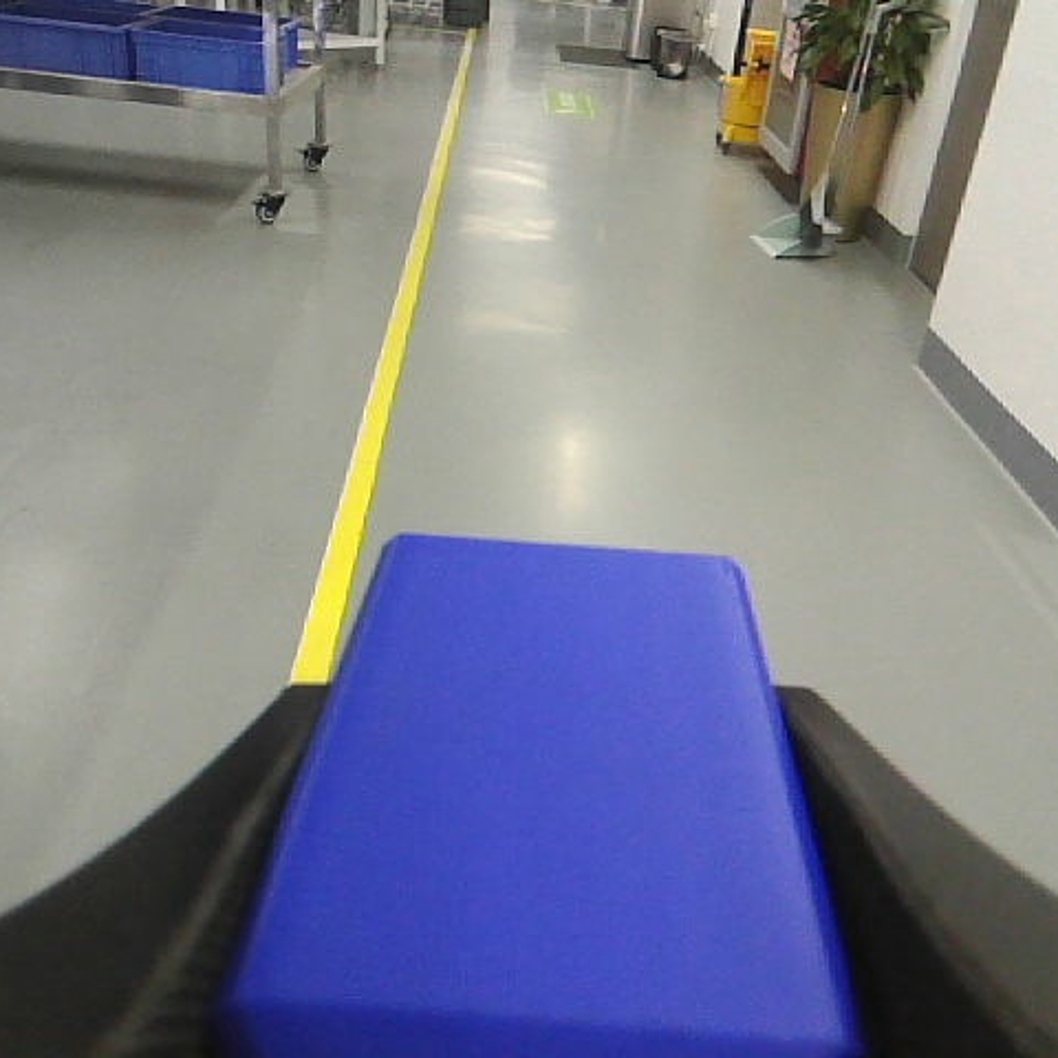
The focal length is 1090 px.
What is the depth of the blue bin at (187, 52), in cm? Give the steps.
Physical span ≈ 39.3 cm
Endpoints: (136, 47), (263, 60)
Span in pixels = sqrt((263 - 136)^2 + (60 - 47)^2) = 128 px
Depth = focal length * physical span / span in pixels = 1090 * 39.3 / 128 = 334.7 cm
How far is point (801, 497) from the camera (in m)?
2.302
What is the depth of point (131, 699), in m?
1.562
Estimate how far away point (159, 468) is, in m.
2.126
